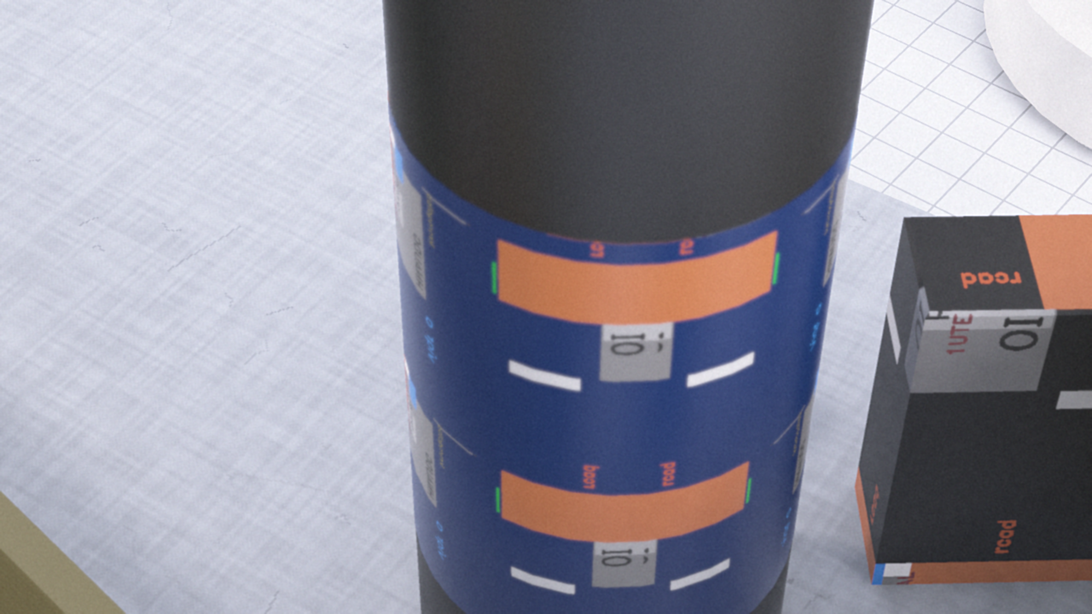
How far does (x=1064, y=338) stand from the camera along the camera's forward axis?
0.393 meters

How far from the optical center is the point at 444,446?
0.364 metres

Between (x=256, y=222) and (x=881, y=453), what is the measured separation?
0.590 feet

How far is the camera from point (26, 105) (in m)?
0.558

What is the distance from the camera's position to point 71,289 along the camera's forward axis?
1.672 ft

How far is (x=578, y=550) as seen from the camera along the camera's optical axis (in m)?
0.363

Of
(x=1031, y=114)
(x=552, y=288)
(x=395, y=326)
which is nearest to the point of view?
(x=552, y=288)

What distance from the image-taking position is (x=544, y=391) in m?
0.335

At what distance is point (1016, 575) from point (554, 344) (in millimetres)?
166

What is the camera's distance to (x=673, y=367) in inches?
12.95

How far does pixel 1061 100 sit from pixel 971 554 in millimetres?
156

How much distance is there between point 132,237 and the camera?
523 millimetres

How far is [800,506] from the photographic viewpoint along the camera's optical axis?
0.464 m

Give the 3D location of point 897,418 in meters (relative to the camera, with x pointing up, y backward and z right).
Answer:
(-0.022, -0.415, 0.071)

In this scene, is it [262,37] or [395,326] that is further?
[262,37]

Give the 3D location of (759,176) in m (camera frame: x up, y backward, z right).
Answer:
(0.019, -0.305, 0.032)

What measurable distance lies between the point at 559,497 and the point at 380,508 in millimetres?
117

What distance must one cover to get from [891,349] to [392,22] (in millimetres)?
155

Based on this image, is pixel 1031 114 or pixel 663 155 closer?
pixel 663 155

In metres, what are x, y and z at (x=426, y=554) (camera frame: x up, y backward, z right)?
(-0.048, -0.400, -0.023)

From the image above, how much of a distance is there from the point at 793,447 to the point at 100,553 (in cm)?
16.8

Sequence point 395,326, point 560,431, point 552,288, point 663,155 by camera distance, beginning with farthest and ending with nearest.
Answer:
point 395,326 > point 560,431 > point 552,288 > point 663,155
